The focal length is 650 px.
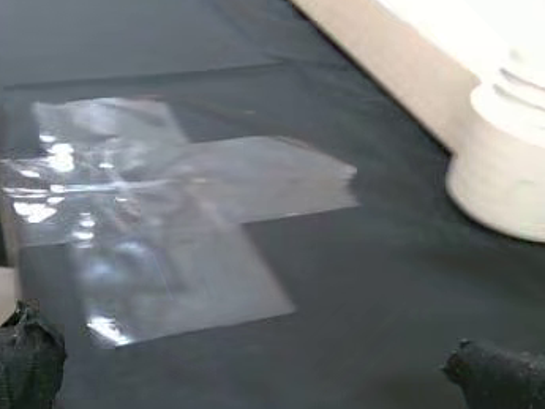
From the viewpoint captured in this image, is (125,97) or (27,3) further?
(27,3)

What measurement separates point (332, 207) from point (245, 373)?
10.9cm

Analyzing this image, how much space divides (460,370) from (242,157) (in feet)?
0.73

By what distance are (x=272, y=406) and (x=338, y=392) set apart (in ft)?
0.08

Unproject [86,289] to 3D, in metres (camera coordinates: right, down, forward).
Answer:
(-0.066, 0.030, 0.221)

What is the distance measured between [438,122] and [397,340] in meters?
0.15

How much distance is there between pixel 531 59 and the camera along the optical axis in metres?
0.26

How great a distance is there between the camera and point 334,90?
0.40m

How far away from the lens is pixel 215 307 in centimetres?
22.6

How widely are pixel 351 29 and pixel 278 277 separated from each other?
0.740 ft

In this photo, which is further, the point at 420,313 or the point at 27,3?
the point at 27,3

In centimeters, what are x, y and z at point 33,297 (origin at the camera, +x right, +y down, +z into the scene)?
(-8.2, 3.2, 21.4)

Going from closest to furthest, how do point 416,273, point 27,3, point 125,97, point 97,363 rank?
point 97,363, point 416,273, point 125,97, point 27,3

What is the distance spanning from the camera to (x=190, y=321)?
0.22 metres

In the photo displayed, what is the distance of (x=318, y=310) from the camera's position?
0.23 m

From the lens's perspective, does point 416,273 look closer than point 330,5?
Yes

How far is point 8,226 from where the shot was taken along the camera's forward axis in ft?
0.81

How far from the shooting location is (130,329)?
8.25 inches

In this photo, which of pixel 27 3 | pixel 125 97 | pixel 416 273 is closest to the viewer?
pixel 416 273

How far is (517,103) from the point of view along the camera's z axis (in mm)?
268

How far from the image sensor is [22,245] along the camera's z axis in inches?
9.29

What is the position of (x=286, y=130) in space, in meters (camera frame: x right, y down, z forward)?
(0.007, -0.039, 0.349)

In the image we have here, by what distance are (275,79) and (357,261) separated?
177mm
